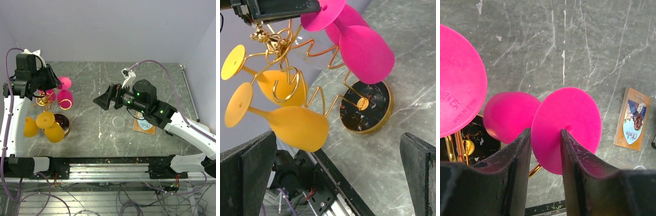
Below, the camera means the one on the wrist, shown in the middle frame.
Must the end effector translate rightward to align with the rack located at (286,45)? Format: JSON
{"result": false}

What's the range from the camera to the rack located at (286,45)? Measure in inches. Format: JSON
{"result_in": 13.2}

